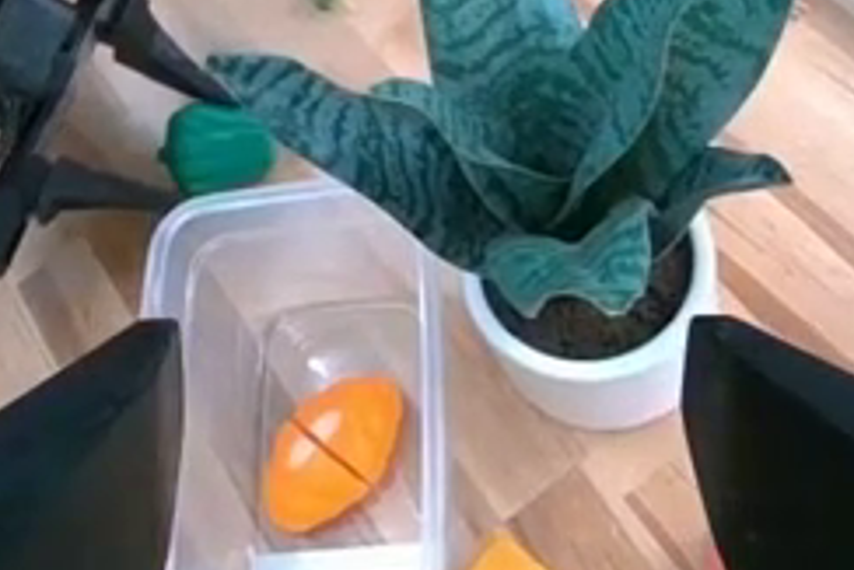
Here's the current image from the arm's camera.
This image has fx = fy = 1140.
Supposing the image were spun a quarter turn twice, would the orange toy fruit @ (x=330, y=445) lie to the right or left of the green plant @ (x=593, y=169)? Right
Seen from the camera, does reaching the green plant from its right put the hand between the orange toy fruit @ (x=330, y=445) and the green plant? No
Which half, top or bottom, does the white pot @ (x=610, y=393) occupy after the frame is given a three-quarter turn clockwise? Top
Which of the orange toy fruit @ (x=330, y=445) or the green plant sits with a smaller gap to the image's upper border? The green plant
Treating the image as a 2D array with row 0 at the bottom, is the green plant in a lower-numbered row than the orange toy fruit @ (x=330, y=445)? No
